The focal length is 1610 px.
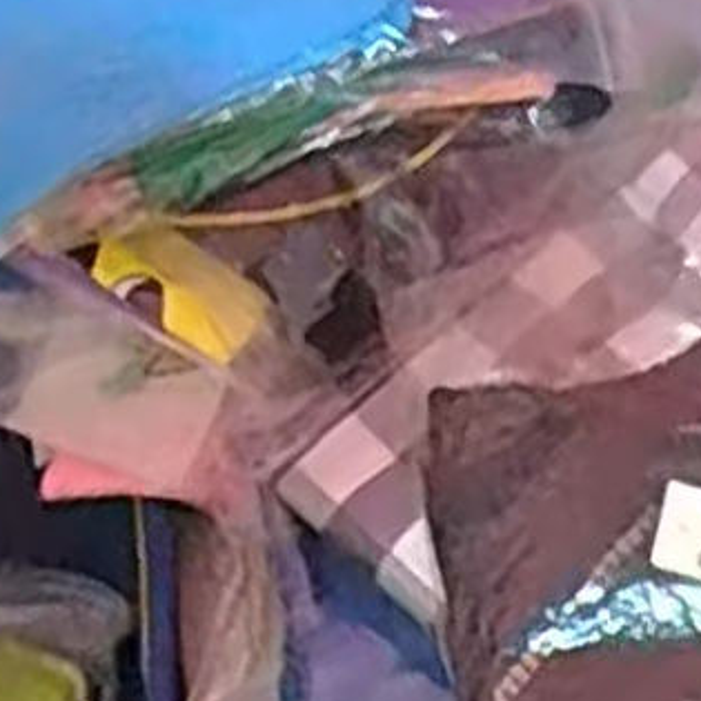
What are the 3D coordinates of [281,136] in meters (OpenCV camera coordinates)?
(-0.028, -0.088, 0.662)

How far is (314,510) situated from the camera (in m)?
0.637

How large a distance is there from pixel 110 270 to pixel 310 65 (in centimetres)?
13.1

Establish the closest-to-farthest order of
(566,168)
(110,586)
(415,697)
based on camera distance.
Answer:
(415,697) → (566,168) → (110,586)

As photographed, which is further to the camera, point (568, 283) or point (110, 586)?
point (110, 586)

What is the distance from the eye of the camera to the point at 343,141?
66.8 cm

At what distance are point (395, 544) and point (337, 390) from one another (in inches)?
3.25

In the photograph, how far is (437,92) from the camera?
2.184 ft

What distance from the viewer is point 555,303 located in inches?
26.10

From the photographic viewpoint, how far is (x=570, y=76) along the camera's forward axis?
683mm

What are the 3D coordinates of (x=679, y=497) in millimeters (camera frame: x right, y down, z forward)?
(113, 50, 573)

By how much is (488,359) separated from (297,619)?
0.129 meters

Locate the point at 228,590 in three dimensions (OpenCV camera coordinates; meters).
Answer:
(-0.051, 0.098, 0.671)

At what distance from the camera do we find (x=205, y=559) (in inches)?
26.82

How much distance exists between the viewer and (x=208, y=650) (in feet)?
2.202

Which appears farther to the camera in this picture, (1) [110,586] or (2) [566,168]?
(1) [110,586]

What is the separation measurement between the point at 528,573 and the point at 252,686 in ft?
0.493

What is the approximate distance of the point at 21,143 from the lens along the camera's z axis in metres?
0.734

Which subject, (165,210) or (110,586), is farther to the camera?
(110,586)

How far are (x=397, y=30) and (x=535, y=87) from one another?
0.067 metres

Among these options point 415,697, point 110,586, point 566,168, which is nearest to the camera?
point 415,697

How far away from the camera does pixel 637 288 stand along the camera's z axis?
2.148 ft

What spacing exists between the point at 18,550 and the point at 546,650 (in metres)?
0.537
